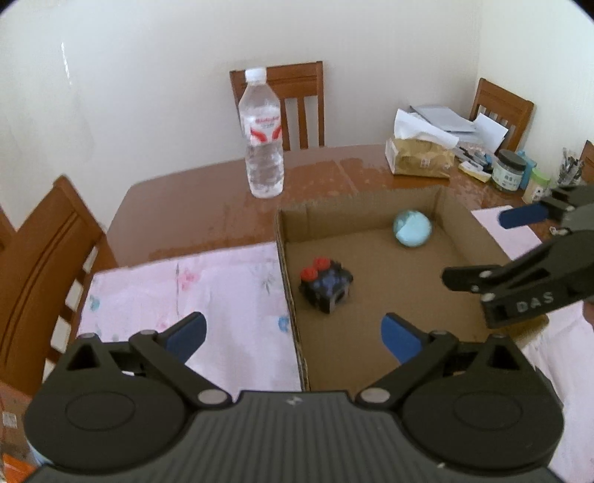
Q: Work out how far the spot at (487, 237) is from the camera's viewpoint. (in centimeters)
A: 27.8cm
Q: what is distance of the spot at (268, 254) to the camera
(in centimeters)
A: 37.4cm
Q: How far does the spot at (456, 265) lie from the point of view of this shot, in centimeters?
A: 32.5cm
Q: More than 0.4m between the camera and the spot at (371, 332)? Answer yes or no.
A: no
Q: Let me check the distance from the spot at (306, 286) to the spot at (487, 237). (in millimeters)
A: 229mm
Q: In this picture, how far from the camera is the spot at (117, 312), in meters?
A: 0.315m
